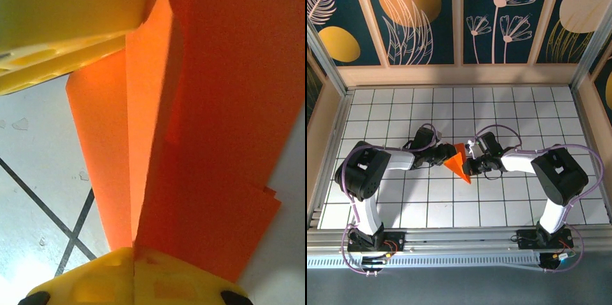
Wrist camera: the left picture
1. Aligning with the paper at pixel (x=233, y=130). Lateral correction? Vertical correction, in inches? Number only. Positive means left and up.
(-1.2, 1.7)
2. Looking down the gripper's axis, how far ahead of the tips is the paper at pixel (x=233, y=130), in inches? Number only.
0.5
